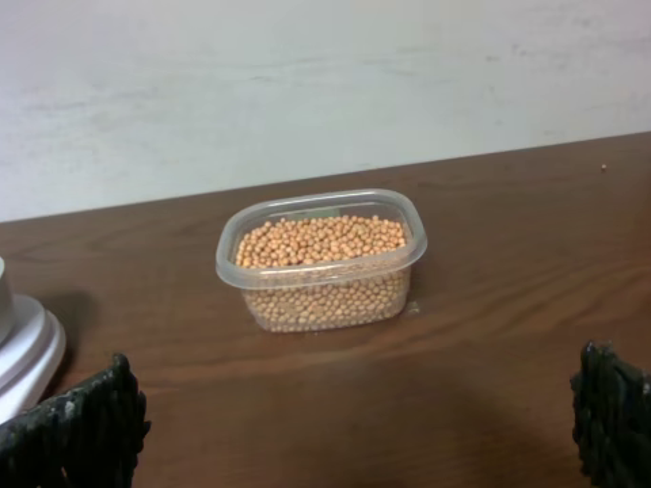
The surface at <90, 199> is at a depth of 61.2 cm.
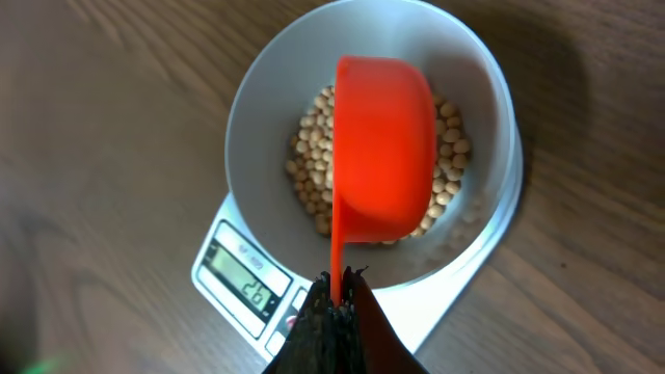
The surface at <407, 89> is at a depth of 9.7 cm.
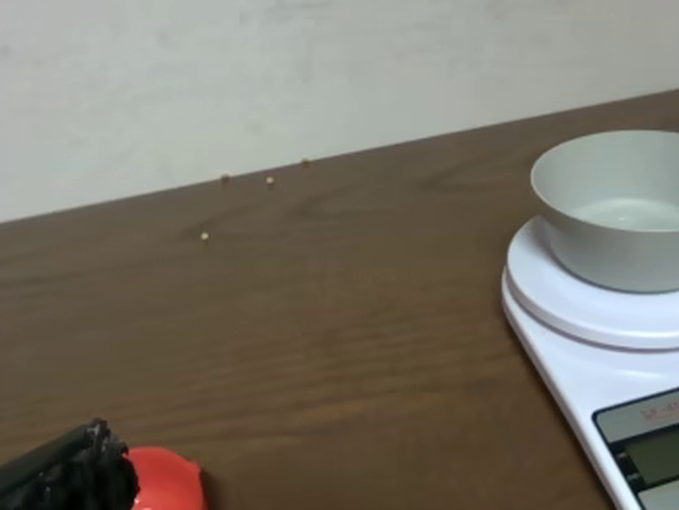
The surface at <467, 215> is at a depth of 48.1 cm.
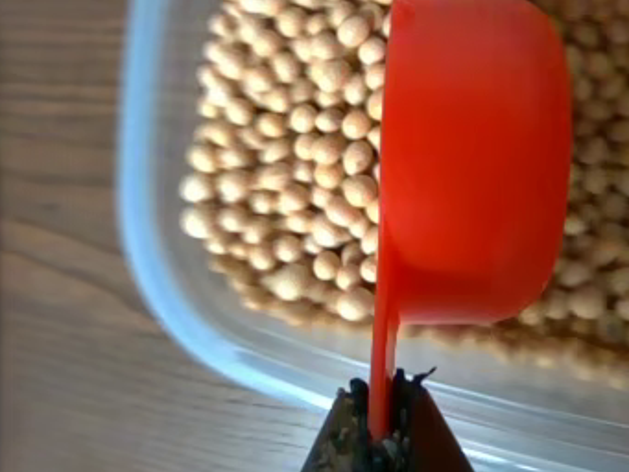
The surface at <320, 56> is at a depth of 12.7 cm.
